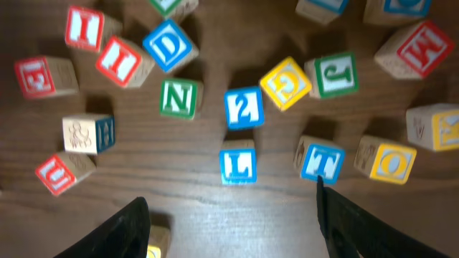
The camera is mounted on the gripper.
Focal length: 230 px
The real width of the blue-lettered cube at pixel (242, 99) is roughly 3.0 centimeters.
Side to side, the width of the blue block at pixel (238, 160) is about 3.0 centimeters.
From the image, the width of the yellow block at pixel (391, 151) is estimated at 2.9 centimeters.
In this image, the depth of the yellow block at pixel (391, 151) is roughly 18.3 centimeters.
